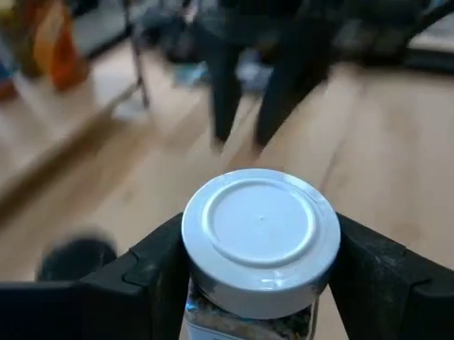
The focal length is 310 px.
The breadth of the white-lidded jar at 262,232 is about 4.2 cm.
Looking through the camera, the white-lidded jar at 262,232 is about 8.5 cm away.
